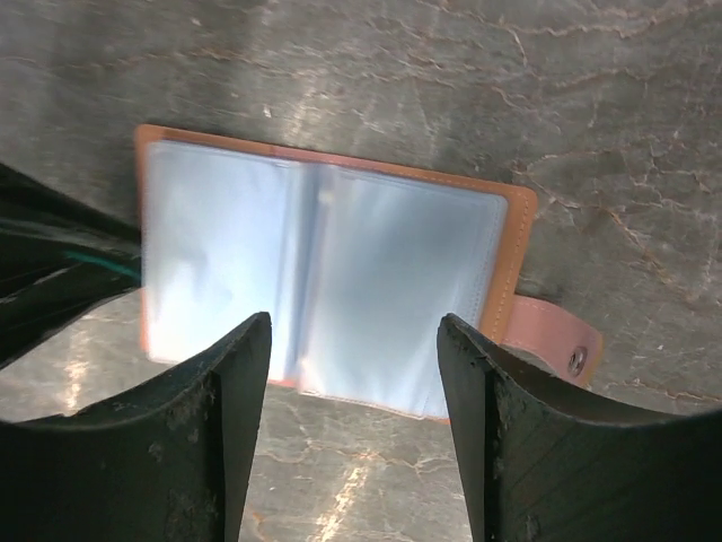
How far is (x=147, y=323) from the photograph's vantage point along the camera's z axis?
19.8 cm

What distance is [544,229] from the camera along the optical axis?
165mm

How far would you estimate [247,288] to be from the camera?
0.186 meters

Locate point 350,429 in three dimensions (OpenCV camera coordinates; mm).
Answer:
(-4, 74, 207)

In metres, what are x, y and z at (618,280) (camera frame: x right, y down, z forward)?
(0.098, 0.003, 0.166)

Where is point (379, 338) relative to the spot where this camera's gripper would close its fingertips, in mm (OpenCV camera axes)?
(11, 10, 36)

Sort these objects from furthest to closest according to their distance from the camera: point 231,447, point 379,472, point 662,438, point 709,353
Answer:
point 379,472 → point 709,353 → point 231,447 → point 662,438

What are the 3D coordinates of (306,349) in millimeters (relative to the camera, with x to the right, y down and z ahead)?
(-23, 33, 193)

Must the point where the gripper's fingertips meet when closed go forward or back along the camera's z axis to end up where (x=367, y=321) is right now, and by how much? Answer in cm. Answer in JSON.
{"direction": "forward", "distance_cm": 3.5}

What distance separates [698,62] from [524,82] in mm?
54

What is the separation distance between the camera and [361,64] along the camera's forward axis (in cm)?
16.0

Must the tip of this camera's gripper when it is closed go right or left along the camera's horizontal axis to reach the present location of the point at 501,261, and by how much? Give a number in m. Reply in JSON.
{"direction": "right", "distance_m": 0.057}

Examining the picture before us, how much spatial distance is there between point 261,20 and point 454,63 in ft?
0.238

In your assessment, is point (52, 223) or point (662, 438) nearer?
point (662, 438)

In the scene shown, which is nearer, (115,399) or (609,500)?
(609,500)

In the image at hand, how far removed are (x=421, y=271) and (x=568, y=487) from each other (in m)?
0.116

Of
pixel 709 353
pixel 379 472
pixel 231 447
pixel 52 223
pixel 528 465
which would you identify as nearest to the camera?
pixel 528 465

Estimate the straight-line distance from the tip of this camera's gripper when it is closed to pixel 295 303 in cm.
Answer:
4.5

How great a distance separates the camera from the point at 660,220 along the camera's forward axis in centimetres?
15.7

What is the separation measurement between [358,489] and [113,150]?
19.2 centimetres

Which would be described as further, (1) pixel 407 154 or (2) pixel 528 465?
(1) pixel 407 154

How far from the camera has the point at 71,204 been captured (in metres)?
0.162

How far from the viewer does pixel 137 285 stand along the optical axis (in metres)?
0.180

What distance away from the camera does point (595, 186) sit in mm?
158

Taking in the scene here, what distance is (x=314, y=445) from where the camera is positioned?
0.701 feet

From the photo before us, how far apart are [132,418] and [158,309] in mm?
134
